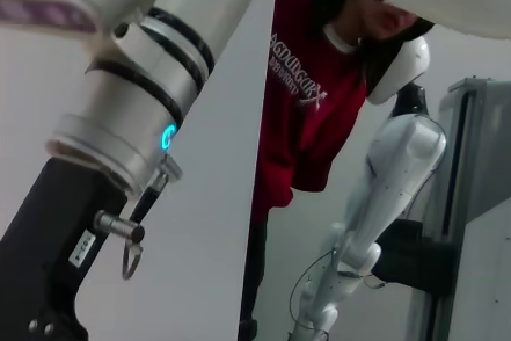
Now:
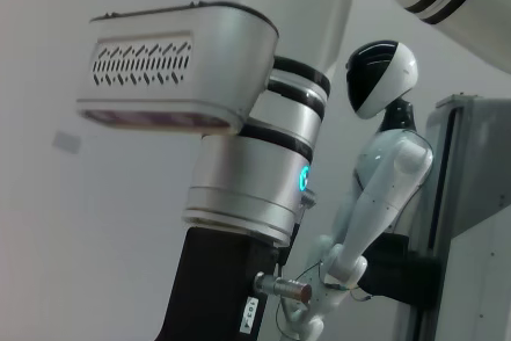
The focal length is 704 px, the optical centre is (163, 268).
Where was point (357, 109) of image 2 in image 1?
[368, 95]
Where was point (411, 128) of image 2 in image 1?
[424, 112]
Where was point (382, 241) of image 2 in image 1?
[396, 228]
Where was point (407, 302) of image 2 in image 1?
[421, 288]
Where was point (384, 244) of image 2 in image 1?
[397, 230]
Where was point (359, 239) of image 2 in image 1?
[372, 226]
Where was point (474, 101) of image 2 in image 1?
[487, 84]
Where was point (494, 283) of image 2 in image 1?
[509, 268]
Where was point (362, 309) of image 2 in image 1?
[376, 296]
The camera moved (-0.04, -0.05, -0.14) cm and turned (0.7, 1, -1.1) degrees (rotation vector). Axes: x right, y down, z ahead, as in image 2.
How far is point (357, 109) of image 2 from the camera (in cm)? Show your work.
Match in image 1: (368, 95)
Lens distortion: small
Corrected for the turn = (368, 95) rotated by (-0.7, -1, 1.1) degrees = (357, 109)
Parallax in x = 357 − 357 = 0 px, too small to triangulate
Depth ≈ 200.1 cm
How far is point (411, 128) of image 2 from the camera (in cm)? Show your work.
Match in image 1: (424, 112)
Lens distortion: small
Corrected for the turn = (424, 112) rotated by (-0.7, -1, 1.1) degrees = (412, 127)
Parallax in x = 412 − 411 = 1 px, too small to triangulate
Depth ≈ 201.9 cm
